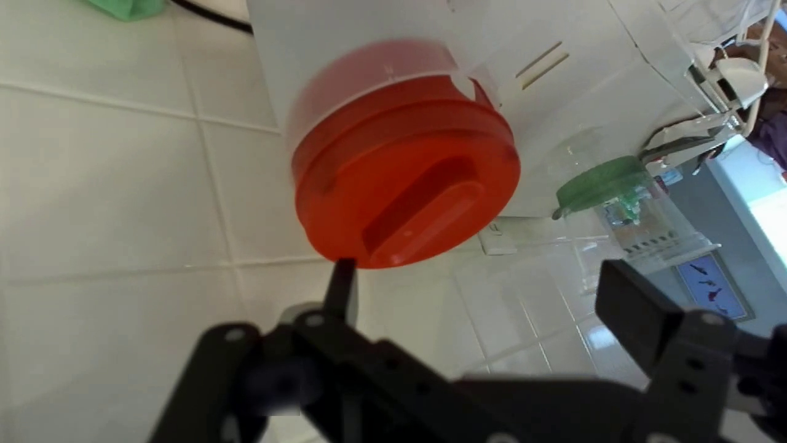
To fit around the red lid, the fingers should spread 106 millimetres.
